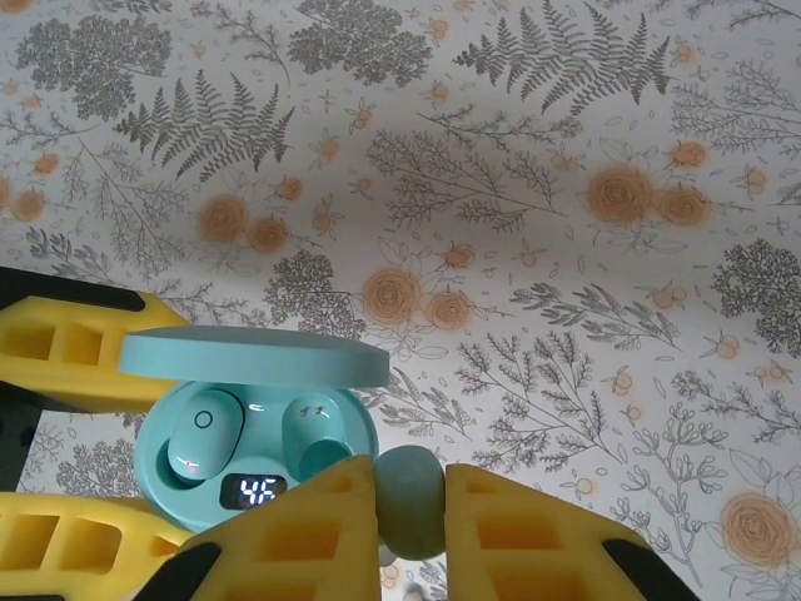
How long is the earbud at column 204, row 438 in reality? Measure in metres. Answer: Roughly 0.022 meters.
Find the true width of the earbud at column 204, row 438. Measure in metres. Answer: Roughly 0.015 meters.
Tell me: the lid at column 195, row 353 or the earbud at column 204, row 438, which is nearer the camera? Answer: The lid is closest.
What's the camera depth reading for the teal charging case at column 263, row 412? Measure in metres. Answer: About 0.121 meters from the camera.
